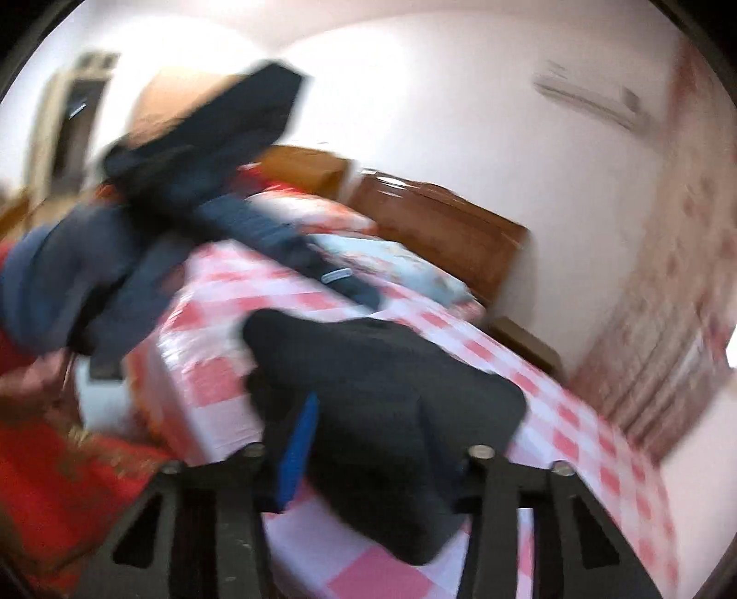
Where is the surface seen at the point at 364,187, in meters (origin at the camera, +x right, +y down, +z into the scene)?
(-0.026, -1.073, 2.110)

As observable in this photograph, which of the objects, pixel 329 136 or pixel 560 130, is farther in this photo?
pixel 329 136

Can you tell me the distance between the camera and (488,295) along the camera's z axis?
5.326 ft

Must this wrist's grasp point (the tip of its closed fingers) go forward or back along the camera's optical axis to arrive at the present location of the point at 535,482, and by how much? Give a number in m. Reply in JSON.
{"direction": "back", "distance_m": 0.067}

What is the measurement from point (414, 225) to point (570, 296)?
1.140 m

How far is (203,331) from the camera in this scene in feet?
0.931

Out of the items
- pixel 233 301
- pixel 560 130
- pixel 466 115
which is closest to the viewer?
pixel 233 301

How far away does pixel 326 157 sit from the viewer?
224.7 cm

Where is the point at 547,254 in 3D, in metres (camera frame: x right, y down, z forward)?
(1.096, -0.403, 1.434)

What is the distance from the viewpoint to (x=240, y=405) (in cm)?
21.9

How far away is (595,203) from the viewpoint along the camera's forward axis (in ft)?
3.815

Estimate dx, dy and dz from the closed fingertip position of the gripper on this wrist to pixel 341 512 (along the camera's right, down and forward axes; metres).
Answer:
(-0.019, 0.097, 0.036)

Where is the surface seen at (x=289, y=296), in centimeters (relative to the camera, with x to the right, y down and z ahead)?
(-12.2, -3.9, 43.4)

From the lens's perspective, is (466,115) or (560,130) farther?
(466,115)

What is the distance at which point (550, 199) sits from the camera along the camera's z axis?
136.0 cm

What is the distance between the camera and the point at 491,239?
159.1cm

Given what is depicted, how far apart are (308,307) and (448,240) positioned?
154.6cm

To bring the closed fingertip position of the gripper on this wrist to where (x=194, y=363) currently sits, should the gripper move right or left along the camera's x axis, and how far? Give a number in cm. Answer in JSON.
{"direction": "left", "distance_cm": 17.1}

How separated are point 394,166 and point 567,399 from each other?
2092 mm

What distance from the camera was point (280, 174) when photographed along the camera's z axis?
2360 millimetres

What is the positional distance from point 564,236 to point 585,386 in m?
0.891

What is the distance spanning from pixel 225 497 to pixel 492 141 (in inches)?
83.62

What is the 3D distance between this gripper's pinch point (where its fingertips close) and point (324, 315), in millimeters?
297

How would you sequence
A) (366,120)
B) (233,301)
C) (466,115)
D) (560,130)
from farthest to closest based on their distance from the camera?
(366,120)
(466,115)
(560,130)
(233,301)

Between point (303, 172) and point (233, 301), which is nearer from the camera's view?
point (233, 301)

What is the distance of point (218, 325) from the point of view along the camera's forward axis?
0.302m

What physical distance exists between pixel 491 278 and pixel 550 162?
89.4 centimetres
